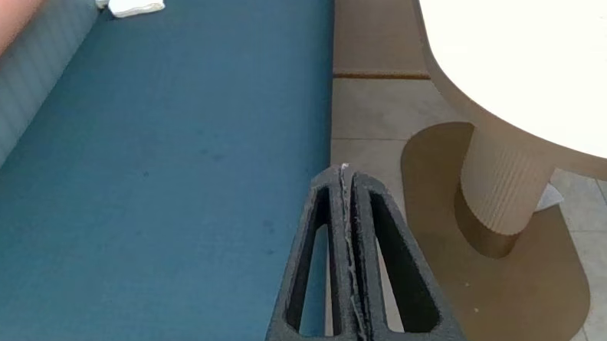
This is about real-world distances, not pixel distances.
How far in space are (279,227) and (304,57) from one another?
0.400 meters

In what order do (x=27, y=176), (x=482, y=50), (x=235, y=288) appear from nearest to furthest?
(x=482, y=50), (x=235, y=288), (x=27, y=176)

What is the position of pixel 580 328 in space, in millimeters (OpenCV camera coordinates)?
(583, 334, 1030)

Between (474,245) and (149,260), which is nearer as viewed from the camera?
(149,260)

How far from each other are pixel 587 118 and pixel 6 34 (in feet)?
2.257

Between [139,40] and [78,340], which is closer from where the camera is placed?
[78,340]

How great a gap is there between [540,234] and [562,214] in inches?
3.68

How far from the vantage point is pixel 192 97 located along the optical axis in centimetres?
83.5

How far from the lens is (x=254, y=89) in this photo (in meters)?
0.851

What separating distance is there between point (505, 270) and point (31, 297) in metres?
0.967

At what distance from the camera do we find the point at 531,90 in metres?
0.392

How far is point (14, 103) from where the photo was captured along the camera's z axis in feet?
2.540

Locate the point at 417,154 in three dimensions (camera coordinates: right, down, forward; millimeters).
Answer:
(314, -42, 1399)

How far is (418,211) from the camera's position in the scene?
1.257m

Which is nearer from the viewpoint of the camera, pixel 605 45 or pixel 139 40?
pixel 605 45

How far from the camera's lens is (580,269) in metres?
1.128

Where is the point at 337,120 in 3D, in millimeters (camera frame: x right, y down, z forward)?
(99, -146, 1510)

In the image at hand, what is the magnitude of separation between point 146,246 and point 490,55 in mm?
440

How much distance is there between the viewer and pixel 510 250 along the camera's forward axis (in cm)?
116.0

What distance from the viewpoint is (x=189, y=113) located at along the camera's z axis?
0.807 meters

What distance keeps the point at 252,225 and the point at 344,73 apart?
1.131 metres

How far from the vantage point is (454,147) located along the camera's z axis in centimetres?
141.5

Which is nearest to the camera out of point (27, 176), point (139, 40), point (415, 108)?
point (27, 176)
